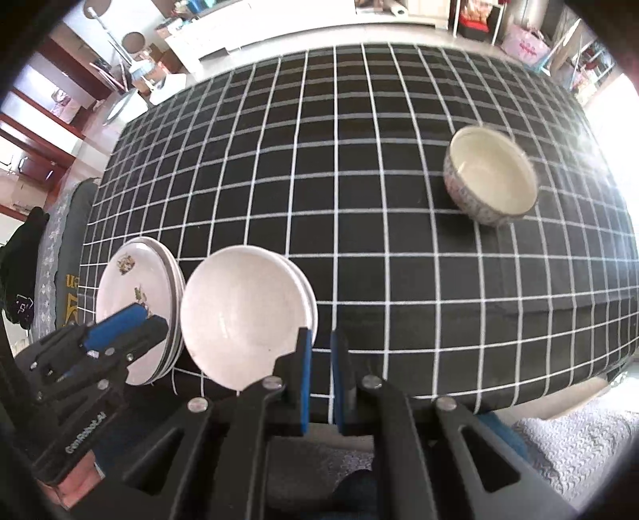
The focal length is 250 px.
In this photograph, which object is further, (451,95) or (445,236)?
(451,95)

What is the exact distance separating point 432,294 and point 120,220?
49.5 centimetres

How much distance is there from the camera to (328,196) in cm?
25.4

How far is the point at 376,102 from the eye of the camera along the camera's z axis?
0.873 ft

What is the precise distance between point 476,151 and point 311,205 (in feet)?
0.62

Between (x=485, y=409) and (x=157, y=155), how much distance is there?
60.6 centimetres

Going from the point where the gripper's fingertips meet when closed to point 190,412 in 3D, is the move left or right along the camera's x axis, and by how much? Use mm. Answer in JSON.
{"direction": "left", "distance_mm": 38}

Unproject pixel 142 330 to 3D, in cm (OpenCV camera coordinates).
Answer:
(-11.4, 3.8, 12.3)

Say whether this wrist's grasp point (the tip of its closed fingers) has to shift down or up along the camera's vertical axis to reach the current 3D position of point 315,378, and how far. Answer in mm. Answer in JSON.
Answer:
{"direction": "down", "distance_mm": 68}

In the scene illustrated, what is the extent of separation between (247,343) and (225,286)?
0.154 ft

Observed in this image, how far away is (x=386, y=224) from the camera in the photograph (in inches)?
9.32

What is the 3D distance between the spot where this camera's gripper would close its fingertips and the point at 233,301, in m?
0.09

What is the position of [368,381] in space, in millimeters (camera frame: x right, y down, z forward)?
(17, 39, 79)

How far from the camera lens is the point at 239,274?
172 millimetres

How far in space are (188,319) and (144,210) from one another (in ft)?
0.85

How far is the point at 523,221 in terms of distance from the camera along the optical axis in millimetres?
206

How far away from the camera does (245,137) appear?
0.29m

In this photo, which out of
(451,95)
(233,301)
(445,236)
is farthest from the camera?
(451,95)

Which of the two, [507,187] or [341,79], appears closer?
[507,187]

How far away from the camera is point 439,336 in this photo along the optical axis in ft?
0.68

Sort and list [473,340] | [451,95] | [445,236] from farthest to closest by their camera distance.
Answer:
1. [451,95]
2. [445,236]
3. [473,340]

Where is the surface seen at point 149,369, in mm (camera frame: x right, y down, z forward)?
(-203, 116, 220)

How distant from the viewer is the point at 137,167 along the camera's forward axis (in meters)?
0.34

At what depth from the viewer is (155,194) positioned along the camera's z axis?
1.024 feet

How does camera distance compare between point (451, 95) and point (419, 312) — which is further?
point (451, 95)

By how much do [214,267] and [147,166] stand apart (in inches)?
13.19

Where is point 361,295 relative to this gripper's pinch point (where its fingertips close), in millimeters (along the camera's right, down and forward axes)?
(38, -13, 100)
